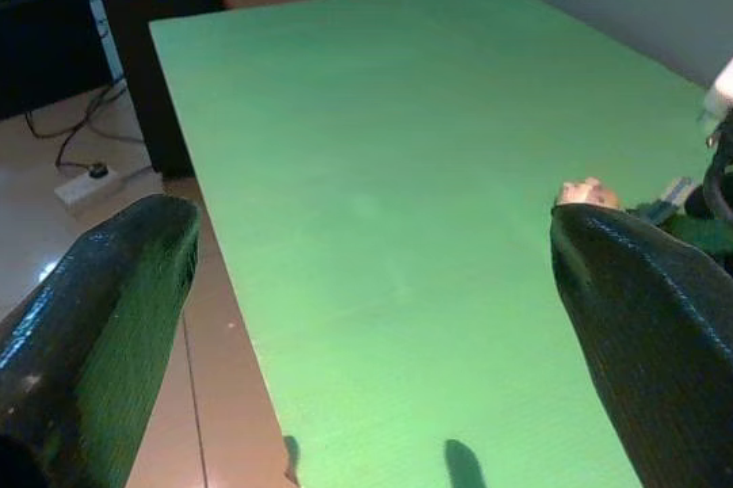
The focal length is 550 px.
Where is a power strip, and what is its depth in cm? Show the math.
Location: (100, 182)
Edge pixels: (63, 204), (115, 172)
Size in pixels = √((115 − 63)² + (204 − 172)²) = 61 px
Physical size ≈ 11.8 cm
Depth = focal length × physical size / size in pixels = 550 × 11.8 / 61 = 106.4 cm
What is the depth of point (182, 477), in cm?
73.9
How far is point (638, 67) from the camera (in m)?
0.54
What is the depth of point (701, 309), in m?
0.07
